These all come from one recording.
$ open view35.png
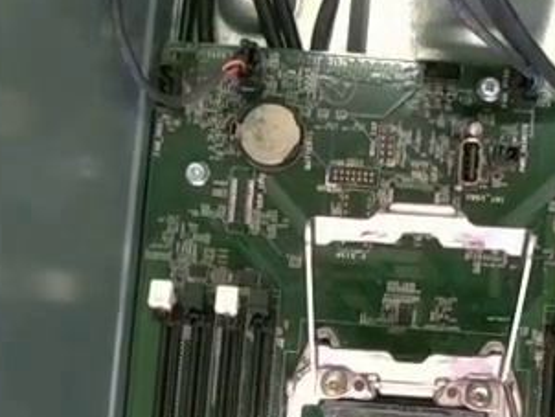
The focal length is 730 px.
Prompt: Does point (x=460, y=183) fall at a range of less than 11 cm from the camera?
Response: No

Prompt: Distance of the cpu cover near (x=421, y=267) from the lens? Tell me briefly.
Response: The camera is 23.5 cm from the cpu cover near (x=421, y=267).

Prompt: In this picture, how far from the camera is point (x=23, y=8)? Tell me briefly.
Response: 17.0 cm or so.

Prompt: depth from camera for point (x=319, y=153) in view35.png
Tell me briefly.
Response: The depth is 24.4 cm.

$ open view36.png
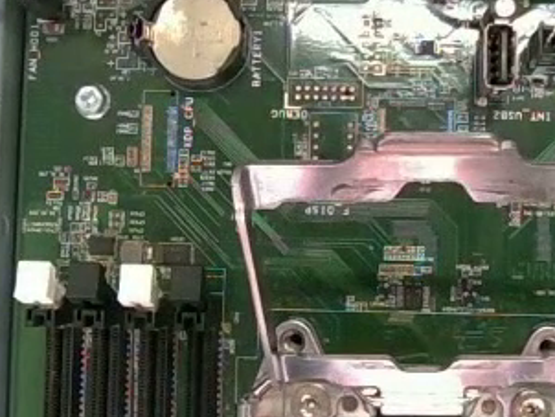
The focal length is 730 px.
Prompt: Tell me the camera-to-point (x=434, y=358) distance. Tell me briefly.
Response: About 15.5 cm from the camera.

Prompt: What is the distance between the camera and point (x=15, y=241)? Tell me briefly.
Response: 17.1 cm from the camera.

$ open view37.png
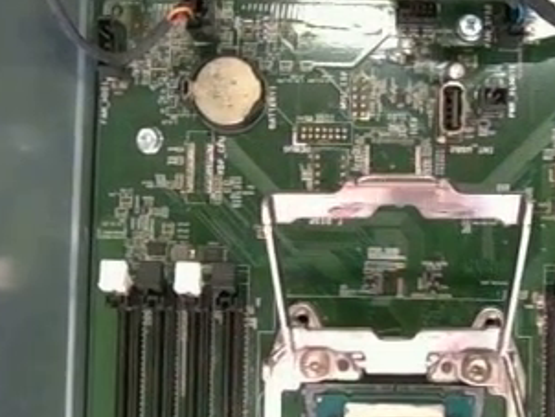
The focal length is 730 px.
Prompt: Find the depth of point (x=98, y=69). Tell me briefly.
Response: I'd estimate 22.8 cm.

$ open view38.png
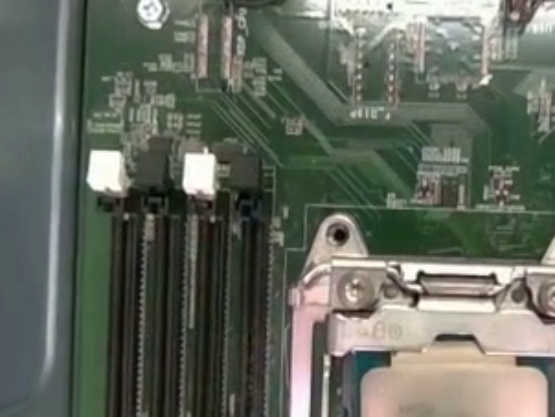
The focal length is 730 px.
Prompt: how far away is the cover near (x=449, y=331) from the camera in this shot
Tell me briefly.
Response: It's 16.2 cm away.

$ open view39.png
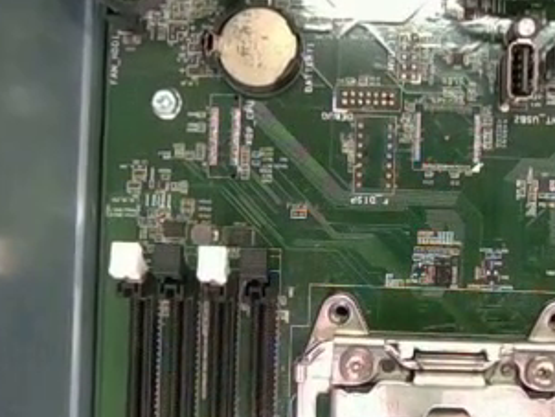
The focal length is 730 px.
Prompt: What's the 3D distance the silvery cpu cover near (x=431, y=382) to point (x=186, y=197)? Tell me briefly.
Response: 7.8 cm or so.

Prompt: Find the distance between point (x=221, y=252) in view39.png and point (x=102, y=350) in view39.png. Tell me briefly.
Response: 4.6 cm or so.

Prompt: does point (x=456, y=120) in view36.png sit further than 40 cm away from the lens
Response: No

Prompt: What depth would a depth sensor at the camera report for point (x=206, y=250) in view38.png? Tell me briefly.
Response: About 17.4 cm.

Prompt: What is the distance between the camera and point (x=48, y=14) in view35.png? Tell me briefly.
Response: Around 18.2 cm.

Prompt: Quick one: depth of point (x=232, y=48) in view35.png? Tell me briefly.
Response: 25.1 cm.

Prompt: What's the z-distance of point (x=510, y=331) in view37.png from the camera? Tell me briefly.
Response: Approximately 20.2 cm.

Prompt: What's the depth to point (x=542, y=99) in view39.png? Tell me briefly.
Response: 18.1 cm, roughly.

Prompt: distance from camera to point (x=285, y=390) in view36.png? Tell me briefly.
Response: It's about 15.5 cm away.

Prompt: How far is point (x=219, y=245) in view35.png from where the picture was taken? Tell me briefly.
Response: It's about 24.5 cm away.

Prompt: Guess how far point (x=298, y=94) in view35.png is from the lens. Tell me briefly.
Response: The camera is 24.7 cm from point (x=298, y=94) in view35.png.

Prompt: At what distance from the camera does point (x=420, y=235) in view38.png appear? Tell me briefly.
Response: Depth: 17.0 cm.

